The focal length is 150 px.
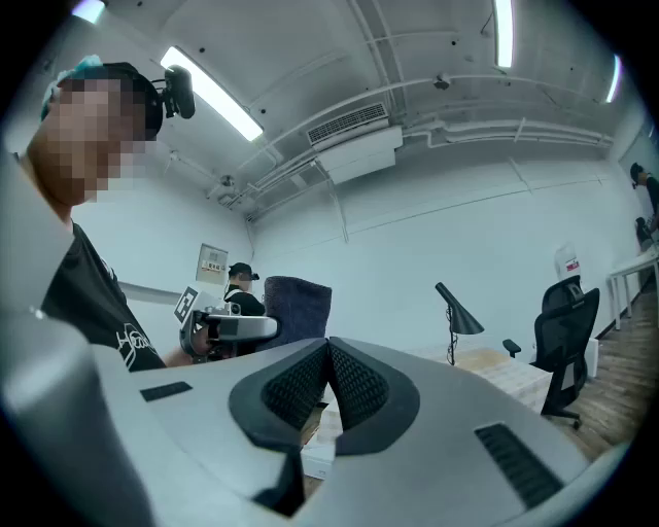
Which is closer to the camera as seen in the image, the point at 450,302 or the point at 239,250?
the point at 450,302

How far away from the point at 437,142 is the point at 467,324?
1971 mm

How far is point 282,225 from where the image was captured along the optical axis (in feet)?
8.28

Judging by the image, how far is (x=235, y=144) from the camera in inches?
61.76

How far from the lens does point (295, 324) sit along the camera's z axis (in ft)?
0.58

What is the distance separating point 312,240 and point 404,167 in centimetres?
166.9

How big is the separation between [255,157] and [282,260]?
61.49 inches

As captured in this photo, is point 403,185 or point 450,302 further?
point 403,185

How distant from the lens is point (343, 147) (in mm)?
1491

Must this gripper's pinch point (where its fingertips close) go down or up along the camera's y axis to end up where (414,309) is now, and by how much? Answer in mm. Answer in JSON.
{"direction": "down", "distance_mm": 419}

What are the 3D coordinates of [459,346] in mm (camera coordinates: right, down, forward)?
(1100, 702, 970)

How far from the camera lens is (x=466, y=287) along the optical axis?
48.13 inches

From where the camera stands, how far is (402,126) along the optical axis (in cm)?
128.3

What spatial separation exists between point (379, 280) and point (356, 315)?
1.507 feet

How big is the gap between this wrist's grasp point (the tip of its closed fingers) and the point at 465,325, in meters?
0.74

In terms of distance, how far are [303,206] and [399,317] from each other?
2.10 m

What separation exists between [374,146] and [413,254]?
1292 millimetres

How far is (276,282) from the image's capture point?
0.18 meters

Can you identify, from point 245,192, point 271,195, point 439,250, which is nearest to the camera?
point 439,250

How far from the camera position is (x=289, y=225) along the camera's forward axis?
8.017ft

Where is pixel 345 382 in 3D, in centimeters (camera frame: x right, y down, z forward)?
(1.1, 7.6, 8.3)

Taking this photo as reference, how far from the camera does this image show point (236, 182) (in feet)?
6.83

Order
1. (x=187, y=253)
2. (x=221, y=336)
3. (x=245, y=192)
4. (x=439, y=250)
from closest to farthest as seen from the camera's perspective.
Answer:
(x=221, y=336) → (x=439, y=250) → (x=187, y=253) → (x=245, y=192)

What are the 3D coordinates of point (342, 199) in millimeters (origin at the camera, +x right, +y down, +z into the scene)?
(209, -917, 2152)

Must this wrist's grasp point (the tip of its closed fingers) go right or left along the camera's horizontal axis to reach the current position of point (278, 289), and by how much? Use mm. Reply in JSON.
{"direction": "left", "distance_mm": 53}

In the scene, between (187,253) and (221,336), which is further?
(187,253)

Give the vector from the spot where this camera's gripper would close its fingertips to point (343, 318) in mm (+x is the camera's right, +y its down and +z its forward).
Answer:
(183, 587, 1596)
